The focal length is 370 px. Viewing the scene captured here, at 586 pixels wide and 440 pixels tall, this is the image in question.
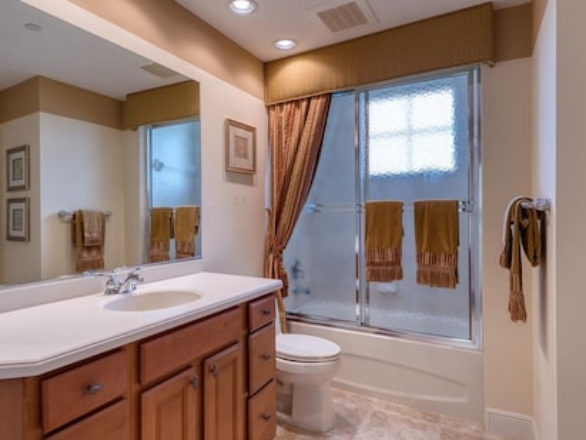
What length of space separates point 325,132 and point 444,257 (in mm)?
1224

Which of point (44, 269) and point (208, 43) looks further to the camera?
point (208, 43)

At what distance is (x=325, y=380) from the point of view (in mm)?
2153

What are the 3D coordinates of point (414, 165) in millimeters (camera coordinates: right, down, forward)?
(813, -377, 2547)

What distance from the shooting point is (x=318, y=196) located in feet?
9.46

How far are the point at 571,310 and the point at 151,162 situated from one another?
1997 mm

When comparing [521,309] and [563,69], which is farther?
[521,309]

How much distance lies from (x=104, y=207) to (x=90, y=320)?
70cm

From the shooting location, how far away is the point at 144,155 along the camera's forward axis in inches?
76.1

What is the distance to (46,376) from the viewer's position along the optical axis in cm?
92

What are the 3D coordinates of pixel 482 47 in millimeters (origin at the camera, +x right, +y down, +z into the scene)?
(1087, -997, 2176)

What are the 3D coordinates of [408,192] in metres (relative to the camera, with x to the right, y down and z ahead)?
(0.78, -0.19, 2.57)

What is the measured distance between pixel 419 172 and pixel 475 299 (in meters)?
0.88

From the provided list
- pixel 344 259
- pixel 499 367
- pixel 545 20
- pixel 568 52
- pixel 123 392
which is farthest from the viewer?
pixel 344 259

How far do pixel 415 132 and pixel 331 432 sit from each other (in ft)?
6.41

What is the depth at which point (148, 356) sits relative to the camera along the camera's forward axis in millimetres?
1204

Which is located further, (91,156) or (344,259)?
(344,259)

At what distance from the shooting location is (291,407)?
2301 mm

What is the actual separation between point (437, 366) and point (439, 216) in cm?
94

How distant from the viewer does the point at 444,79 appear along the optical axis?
244 cm

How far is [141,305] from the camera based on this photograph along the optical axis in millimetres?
1707

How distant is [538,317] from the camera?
1928mm

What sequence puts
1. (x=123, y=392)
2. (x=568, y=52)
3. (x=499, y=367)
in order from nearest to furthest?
(x=123, y=392)
(x=568, y=52)
(x=499, y=367)
